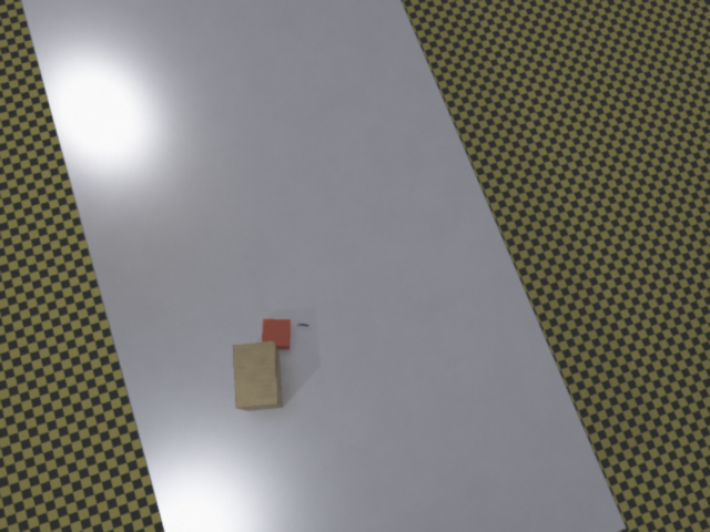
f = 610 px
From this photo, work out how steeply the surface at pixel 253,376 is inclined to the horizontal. Approximately 0 deg
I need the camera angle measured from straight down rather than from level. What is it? Approximately 15 deg
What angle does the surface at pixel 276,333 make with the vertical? Approximately 90 deg
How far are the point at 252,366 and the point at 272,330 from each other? Approximately 15 cm
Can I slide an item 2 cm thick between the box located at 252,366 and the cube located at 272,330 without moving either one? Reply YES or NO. NO
